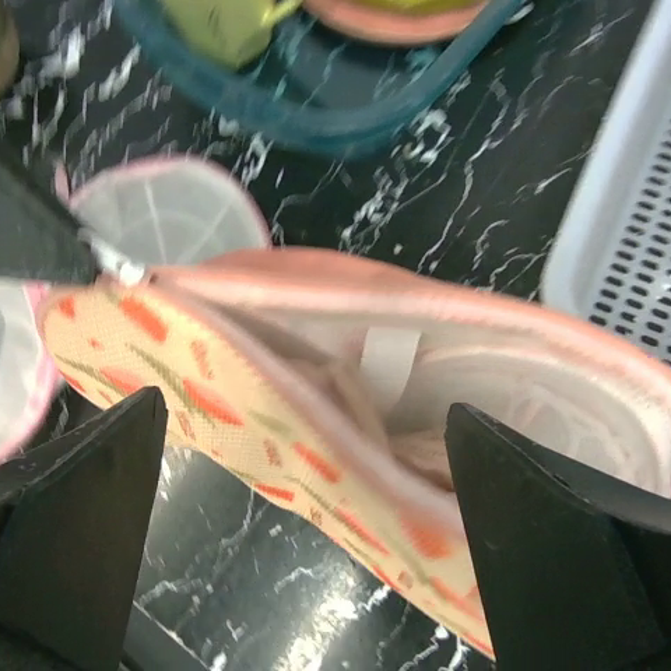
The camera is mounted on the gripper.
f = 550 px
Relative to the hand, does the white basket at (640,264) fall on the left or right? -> right
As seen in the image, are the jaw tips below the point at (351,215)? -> yes
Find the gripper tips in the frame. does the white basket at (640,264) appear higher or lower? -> higher
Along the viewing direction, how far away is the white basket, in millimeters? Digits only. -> 345
